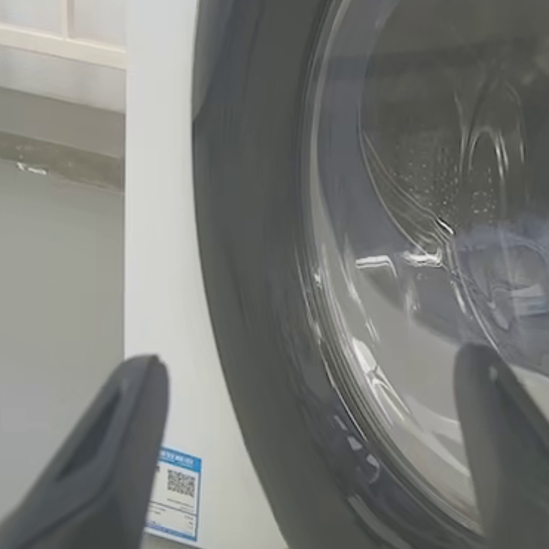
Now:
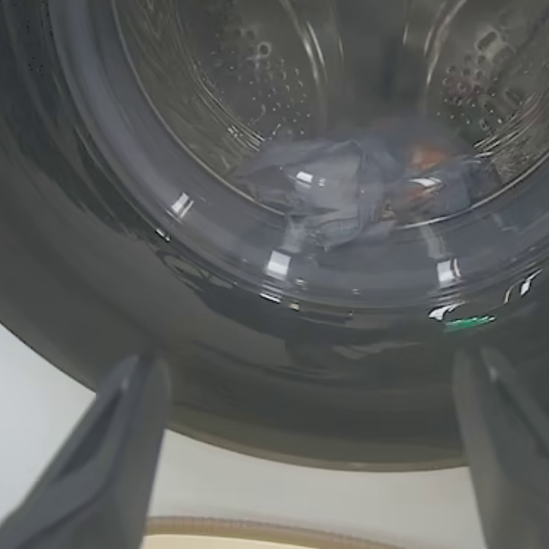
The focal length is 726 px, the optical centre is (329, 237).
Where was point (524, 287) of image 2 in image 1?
out of view
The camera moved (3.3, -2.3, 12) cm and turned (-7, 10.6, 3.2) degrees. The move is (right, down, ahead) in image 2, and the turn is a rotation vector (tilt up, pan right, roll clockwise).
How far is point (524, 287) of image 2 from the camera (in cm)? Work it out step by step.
Same point in image 1: out of view, so can't triangulate
Estimated depth ~ 39.2 cm
